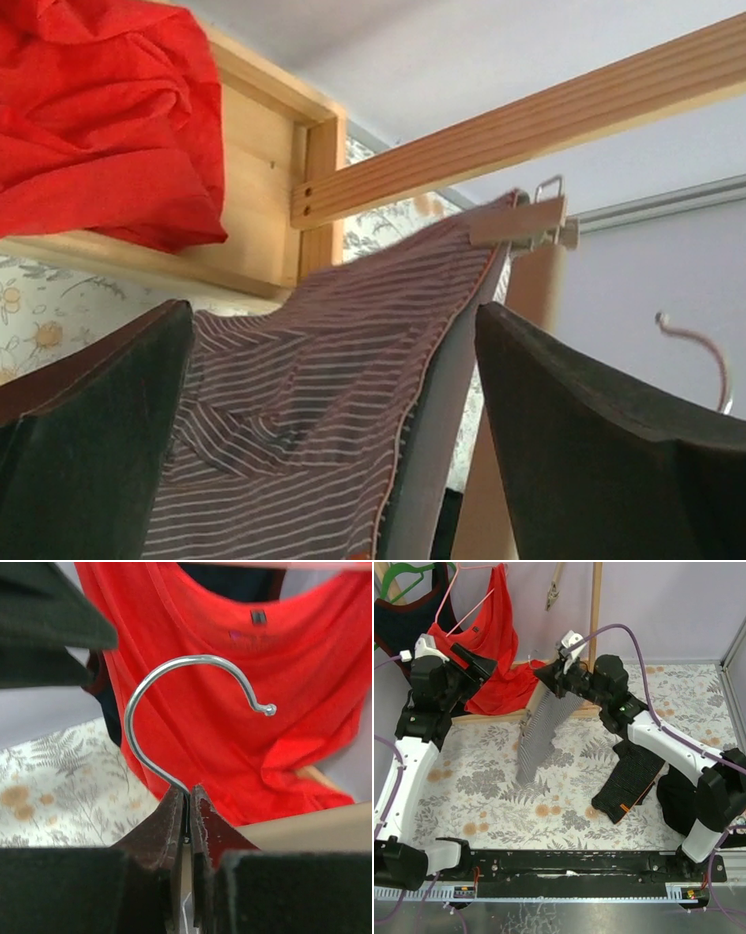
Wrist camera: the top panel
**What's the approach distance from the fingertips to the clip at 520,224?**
4.8 in

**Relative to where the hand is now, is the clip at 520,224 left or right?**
right

